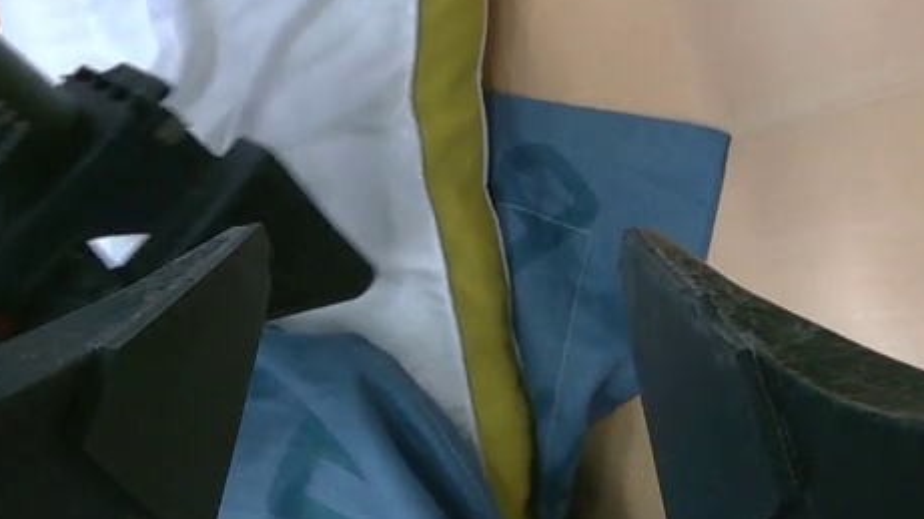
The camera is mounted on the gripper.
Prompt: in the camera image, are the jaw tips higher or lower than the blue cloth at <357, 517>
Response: Higher

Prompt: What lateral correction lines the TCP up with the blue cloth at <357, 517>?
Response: Left 3.6 centimetres

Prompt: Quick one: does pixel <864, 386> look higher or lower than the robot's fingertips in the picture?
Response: Lower

